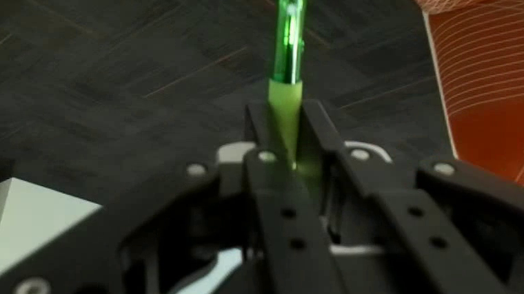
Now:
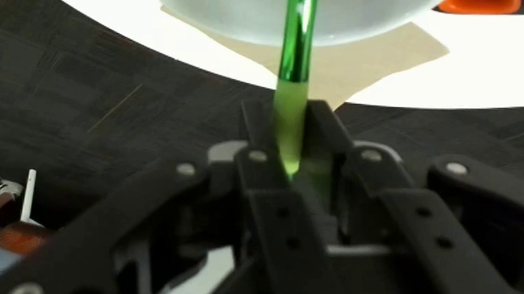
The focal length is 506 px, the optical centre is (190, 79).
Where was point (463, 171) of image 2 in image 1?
on the gripper
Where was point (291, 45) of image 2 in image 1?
moved
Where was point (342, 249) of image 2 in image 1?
on the gripper
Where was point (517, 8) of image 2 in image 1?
out of view
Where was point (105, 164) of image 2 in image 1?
out of view
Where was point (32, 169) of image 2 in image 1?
out of view
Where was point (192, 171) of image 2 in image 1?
on the gripper
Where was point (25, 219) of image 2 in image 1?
out of view
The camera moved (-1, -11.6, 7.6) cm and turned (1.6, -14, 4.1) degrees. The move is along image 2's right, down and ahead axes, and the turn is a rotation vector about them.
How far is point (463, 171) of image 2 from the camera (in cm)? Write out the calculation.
In image 1: it moves with the camera, so can't triangulate
Estimated depth: about 11.8 cm
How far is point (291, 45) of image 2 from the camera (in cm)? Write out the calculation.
In image 1: it moved, so can't triangulate
Estimated depth: about 15.4 cm
